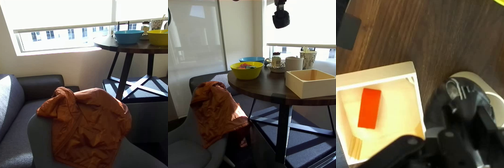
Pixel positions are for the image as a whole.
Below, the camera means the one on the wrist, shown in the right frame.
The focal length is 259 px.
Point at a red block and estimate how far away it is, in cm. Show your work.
Position in the image: (369, 108)
Edge pixels: (366, 128), (372, 89)
Span in the image = sqrt((372 - 366)**2 + (128 - 89)**2) = 39 px
True span ~ 6.5 cm
Depth = focal length * true span / span in the image = 259 * 6.5 / 39 = 43.2 cm
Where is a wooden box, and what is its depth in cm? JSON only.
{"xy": [372, 75], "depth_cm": 38.9}
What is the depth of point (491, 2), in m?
0.399
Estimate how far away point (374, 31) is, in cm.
39.8
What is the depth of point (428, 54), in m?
0.420
